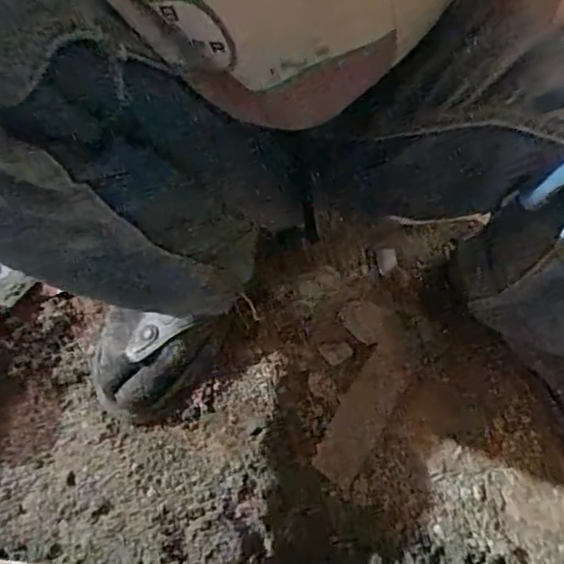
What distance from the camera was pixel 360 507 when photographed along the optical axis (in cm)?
49.4

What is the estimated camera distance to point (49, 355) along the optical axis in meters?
0.567

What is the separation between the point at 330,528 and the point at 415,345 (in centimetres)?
18.5

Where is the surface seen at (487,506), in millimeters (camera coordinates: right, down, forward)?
(174, 190, 485)

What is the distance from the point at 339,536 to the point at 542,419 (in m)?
0.206

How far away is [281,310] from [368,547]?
0.227m

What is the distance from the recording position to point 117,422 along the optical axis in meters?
0.530

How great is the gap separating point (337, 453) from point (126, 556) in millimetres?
194

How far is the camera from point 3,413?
0.535m

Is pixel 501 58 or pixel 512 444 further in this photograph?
pixel 512 444

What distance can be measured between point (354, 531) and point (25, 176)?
39.1cm

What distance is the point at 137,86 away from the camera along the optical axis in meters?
0.278

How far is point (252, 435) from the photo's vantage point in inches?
20.57

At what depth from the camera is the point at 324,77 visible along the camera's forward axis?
297 mm

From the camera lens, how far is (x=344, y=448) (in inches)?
20.48

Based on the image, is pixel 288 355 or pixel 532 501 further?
pixel 288 355

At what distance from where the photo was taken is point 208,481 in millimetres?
503

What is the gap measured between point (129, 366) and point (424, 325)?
283 millimetres

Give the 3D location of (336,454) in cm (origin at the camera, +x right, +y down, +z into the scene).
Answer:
(4.9, 15.6, 51.8)

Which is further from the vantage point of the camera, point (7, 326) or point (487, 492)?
point (7, 326)

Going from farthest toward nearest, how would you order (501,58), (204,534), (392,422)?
(392,422) > (204,534) > (501,58)

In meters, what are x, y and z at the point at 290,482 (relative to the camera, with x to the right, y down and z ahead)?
(0.008, 0.176, 0.502)

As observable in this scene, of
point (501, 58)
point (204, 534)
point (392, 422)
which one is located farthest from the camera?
point (392, 422)
